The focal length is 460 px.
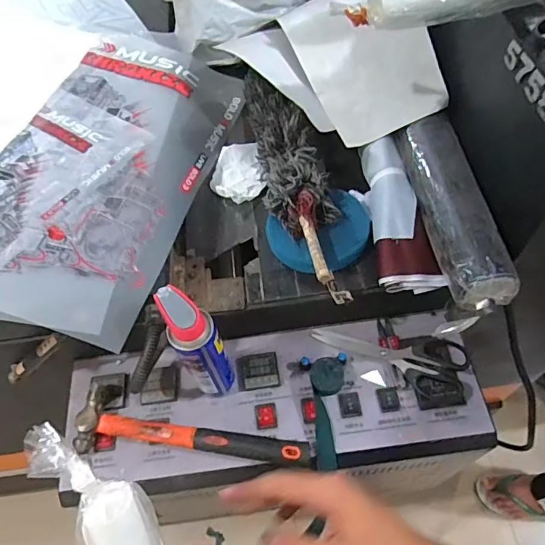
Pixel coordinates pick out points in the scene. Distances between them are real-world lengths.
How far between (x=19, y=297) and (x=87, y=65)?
0.457 m

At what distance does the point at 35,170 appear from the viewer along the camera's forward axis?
2.088 ft

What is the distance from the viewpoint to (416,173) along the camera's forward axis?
2.089 feet

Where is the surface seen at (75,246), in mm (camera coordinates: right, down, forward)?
(-244, -32, 574)

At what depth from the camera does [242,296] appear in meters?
0.611

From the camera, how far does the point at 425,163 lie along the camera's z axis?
63.7 cm

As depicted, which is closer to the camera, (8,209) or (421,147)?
(8,209)

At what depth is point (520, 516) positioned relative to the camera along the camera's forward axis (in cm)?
126.6

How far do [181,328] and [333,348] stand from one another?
0.823 ft

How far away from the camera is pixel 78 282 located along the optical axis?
0.549 m

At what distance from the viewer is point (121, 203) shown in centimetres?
62.0

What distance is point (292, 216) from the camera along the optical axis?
0.620m

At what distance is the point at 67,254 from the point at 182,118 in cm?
30.4

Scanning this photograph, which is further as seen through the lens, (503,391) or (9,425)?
(9,425)

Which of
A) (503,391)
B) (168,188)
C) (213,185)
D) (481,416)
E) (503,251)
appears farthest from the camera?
(503,391)

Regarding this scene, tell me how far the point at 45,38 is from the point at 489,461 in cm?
155.0

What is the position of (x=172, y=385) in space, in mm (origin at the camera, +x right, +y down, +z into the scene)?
(-135, 153, 628)

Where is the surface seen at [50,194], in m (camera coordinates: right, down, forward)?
(-0.293, -0.104, 0.614)

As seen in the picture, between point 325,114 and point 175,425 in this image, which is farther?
point 325,114

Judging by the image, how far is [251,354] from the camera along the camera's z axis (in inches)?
25.24

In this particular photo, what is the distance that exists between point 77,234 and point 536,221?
21.49 inches

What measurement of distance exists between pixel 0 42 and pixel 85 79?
19.2cm

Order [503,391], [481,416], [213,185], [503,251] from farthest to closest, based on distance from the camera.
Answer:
[503,391] > [213,185] > [481,416] > [503,251]
